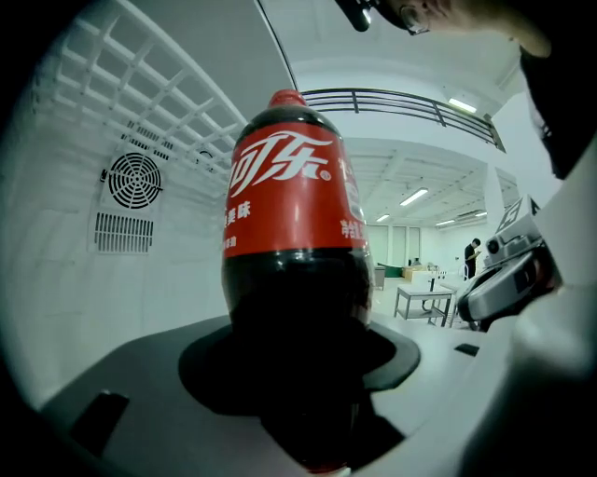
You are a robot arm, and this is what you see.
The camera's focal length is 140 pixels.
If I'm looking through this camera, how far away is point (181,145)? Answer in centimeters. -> 11.1
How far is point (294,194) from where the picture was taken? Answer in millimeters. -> 92
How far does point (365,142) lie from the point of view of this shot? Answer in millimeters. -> 1561
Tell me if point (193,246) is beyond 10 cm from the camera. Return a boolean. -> true
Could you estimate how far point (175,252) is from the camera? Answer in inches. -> 7.8
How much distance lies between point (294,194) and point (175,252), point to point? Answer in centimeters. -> 24.3
